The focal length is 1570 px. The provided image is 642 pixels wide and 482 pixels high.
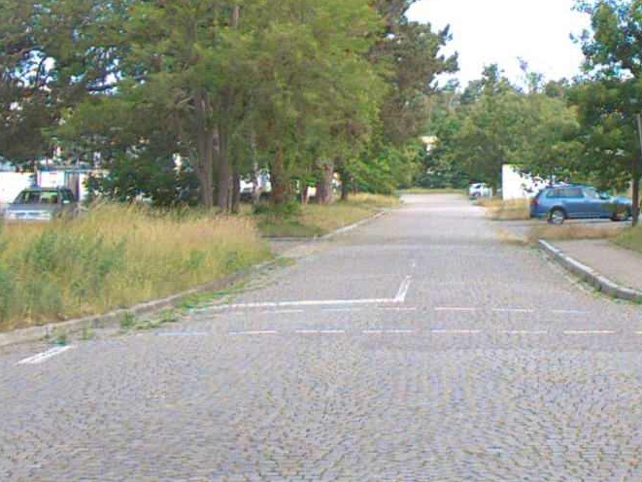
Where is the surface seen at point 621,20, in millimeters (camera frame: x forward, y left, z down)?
(41964, -8145, -5681)

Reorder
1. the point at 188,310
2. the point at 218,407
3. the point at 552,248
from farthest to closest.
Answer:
1. the point at 552,248
2. the point at 188,310
3. the point at 218,407

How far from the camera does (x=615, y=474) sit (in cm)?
792

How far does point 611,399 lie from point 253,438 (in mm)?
2862

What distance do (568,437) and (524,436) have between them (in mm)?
256

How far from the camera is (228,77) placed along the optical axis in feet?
149

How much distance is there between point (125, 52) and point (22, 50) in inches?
163

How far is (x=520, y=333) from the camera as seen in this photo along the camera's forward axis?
1566cm

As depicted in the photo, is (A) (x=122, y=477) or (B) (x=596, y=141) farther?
(B) (x=596, y=141)

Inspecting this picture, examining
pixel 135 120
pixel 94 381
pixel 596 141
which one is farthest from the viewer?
pixel 135 120

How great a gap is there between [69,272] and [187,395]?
7.81 m

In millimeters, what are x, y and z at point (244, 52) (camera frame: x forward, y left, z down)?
(43959, 2149, -5004)

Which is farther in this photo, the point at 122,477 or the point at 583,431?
the point at 583,431

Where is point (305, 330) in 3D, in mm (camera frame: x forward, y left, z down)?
(16302, 158, 878)

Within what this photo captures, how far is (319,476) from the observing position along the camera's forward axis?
8.00 m

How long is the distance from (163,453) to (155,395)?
2410 millimetres

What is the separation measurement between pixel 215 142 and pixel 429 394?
38.1 meters

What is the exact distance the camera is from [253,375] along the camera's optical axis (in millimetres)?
12434

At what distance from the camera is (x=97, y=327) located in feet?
56.8

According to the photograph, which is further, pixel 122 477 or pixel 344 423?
pixel 344 423

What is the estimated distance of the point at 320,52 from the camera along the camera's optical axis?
43692 millimetres

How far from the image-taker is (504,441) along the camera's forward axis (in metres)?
9.10

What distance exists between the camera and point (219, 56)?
44536mm
